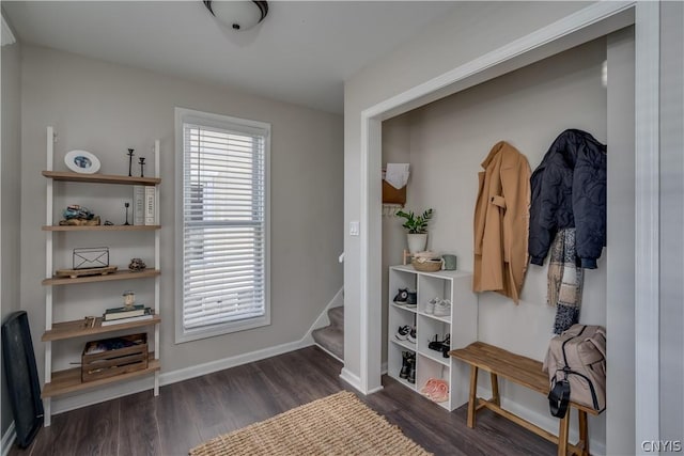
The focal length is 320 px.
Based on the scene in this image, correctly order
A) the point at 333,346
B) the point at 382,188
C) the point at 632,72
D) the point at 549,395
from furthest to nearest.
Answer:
the point at 333,346 > the point at 382,188 > the point at 549,395 > the point at 632,72

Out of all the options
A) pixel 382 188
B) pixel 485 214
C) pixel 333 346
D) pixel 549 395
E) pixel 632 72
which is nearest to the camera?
pixel 632 72

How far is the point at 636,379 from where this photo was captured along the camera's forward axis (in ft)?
4.06

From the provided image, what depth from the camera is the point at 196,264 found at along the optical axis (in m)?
2.93

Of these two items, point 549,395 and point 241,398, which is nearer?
point 549,395

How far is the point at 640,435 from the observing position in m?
1.21

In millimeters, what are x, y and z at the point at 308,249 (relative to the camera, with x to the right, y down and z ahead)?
(-385, 244, 3629)

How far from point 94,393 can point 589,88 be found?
13.2 ft

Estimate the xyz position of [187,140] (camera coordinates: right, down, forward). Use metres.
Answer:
(-1.40, -0.80, 2.88)

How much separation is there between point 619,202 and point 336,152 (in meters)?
2.83

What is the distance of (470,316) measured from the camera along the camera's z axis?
8.04ft

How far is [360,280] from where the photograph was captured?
270 cm

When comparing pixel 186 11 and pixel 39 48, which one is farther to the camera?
pixel 39 48

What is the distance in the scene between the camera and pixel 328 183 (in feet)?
12.4

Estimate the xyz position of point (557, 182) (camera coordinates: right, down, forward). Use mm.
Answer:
(1326, -283, 1954)

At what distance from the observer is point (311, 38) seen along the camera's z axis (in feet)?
7.31

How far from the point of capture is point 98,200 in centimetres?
248

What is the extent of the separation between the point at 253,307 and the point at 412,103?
7.99 feet

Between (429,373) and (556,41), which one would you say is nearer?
(556,41)

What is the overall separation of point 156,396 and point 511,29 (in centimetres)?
348

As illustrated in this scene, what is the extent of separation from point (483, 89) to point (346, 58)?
1.09 m

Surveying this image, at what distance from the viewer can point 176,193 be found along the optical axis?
111 inches

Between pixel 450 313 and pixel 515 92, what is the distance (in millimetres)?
1683
